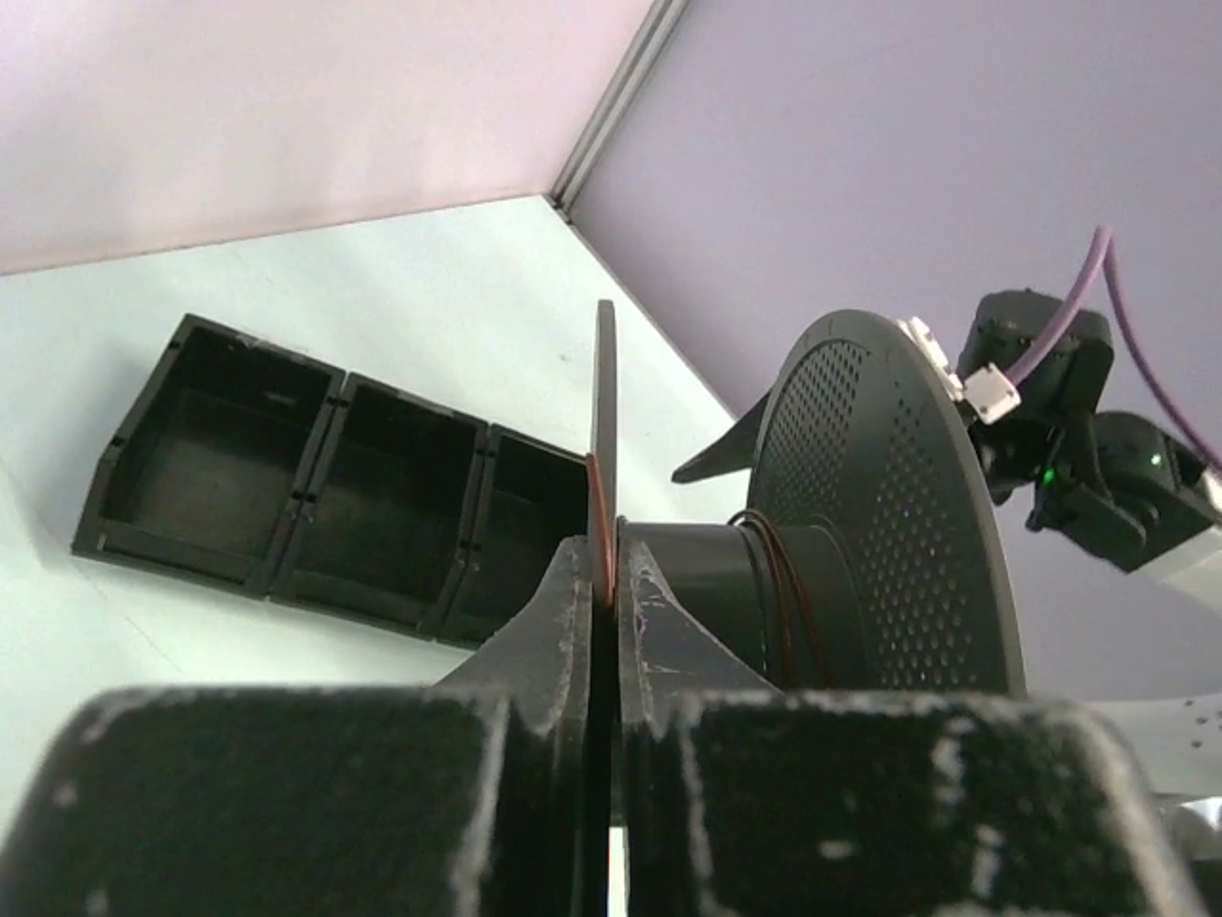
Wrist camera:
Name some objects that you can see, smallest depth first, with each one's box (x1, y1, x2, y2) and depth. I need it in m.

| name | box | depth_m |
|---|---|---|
| black plastic bin | [73, 315, 344, 596] | 0.566 |
| black plastic bin | [271, 374, 487, 630] | 0.614 |
| black plastic bin | [437, 426, 588, 646] | 0.699 |

